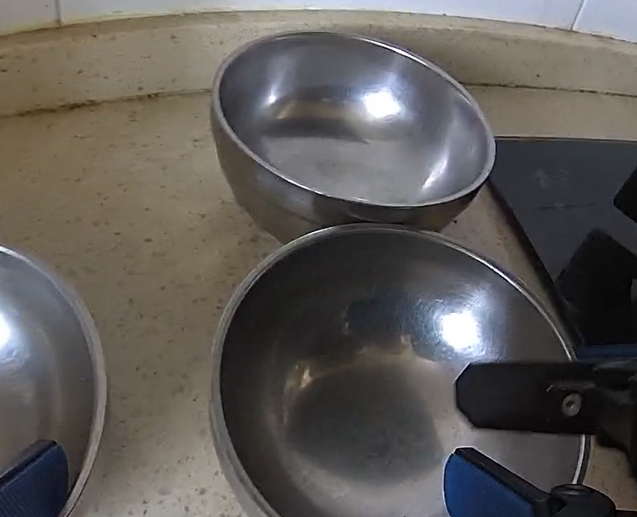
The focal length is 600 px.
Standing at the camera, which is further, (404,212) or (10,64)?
(10,64)

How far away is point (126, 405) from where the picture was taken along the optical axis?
0.190m

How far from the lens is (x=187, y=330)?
213mm

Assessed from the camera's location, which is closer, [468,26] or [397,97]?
[397,97]

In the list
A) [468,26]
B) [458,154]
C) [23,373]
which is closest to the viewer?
[23,373]

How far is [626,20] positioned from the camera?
13.80 inches

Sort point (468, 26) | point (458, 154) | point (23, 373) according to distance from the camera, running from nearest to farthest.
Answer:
point (23, 373)
point (458, 154)
point (468, 26)

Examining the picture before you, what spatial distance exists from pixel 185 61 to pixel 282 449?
7.79 inches

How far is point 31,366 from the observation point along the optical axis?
17.2 cm

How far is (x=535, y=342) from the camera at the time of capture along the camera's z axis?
18.8 cm

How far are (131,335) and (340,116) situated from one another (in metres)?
0.131

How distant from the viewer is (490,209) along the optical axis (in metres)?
0.285

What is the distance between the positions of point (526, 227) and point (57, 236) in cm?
21.1

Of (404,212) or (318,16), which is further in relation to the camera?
(318,16)

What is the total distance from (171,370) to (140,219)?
7.2 cm

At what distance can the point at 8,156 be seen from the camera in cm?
25.1

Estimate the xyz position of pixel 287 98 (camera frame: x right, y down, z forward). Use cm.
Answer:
(-1.2, -6.8, 25.0)

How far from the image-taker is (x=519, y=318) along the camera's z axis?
19.3 centimetres

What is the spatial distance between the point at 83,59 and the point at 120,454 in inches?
7.38

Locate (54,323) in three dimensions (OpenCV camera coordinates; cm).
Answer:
(-8.0, 1.9, 16.9)

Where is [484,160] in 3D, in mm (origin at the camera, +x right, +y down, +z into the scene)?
(63, -38, 221)

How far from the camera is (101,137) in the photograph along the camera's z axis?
26.9 centimetres

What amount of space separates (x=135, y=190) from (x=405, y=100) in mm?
124
